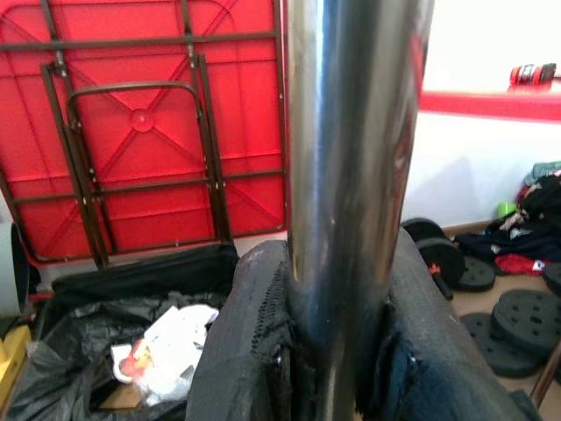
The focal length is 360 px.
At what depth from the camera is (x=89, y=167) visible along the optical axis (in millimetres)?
1057

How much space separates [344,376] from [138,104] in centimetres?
111.3

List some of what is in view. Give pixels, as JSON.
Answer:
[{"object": "shiny metal broom pole", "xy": [351, 175]}]

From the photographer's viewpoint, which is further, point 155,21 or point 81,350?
point 155,21

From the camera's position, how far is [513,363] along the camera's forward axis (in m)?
0.913

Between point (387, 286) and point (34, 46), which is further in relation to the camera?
point (34, 46)

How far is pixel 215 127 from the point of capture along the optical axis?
1.062 m

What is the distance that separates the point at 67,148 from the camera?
98.7 centimetres

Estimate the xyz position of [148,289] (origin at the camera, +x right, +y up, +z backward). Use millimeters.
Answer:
(-348, -215, -940)

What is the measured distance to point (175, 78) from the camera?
103.1 cm

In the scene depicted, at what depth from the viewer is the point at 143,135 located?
1073 millimetres

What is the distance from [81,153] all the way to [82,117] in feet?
0.329

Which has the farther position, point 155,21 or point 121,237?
point 121,237

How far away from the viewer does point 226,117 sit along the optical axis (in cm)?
110.9

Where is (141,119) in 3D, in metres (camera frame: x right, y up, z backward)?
(-0.412, 0.261, -1.056)

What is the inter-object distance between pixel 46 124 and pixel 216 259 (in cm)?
62.1

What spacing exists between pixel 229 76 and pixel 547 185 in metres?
1.288

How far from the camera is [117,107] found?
1030mm
